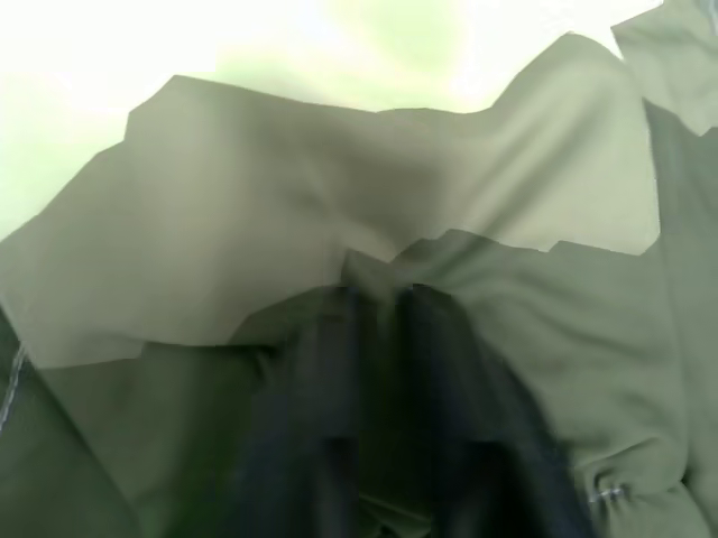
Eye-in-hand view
<question>For the log: distance between the point at (135, 512) and the spot at (370, 257) (centimetres)?</question>
<answer>About 6.8 cm.</answer>
<question>Depth to the spot at (370, 257), please. (in centimetres)</question>
<answer>About 9.5 cm.</answer>
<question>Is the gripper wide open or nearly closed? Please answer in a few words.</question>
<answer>Nearly closed</answer>
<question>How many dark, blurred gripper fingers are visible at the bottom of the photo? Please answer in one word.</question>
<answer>Two</answer>
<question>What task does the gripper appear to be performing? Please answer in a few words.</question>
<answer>Handling fabric</answer>
